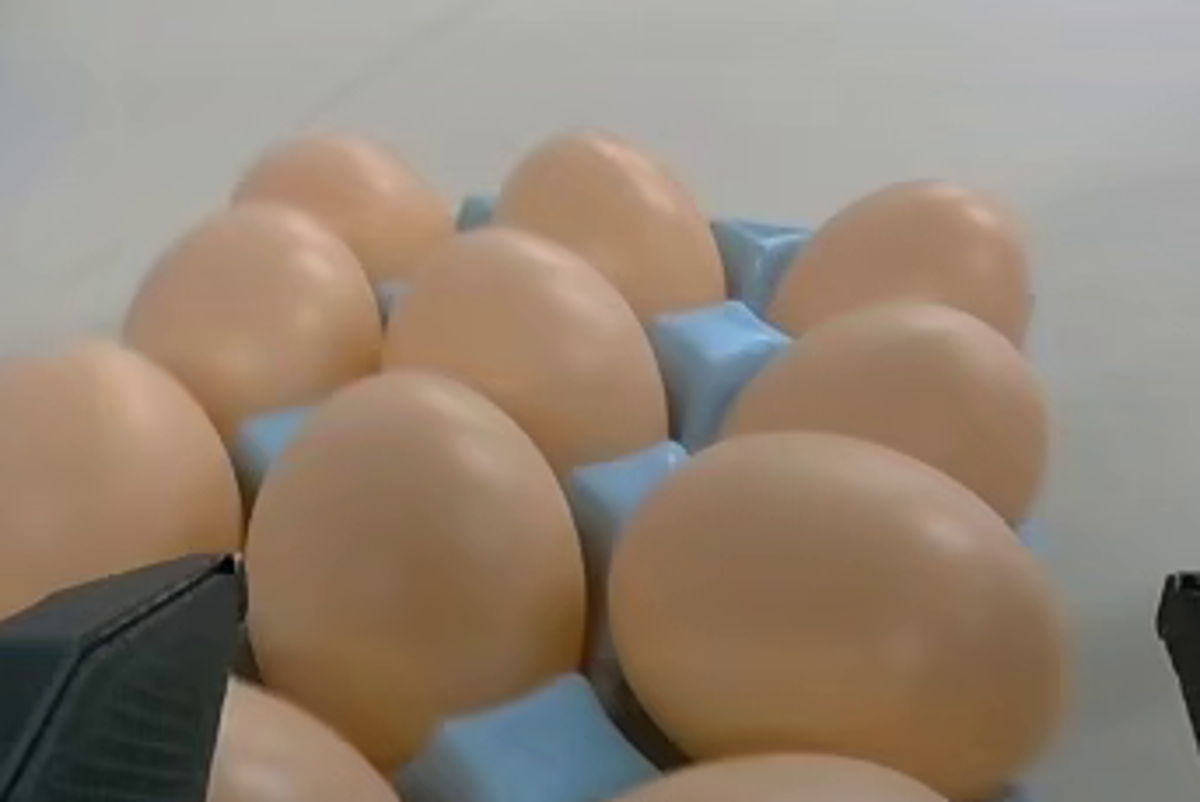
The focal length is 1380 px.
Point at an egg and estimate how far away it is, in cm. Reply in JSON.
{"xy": [809, 590], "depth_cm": 14.1}
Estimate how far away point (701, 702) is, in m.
0.144
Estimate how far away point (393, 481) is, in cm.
15.9
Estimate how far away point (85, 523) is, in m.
0.166
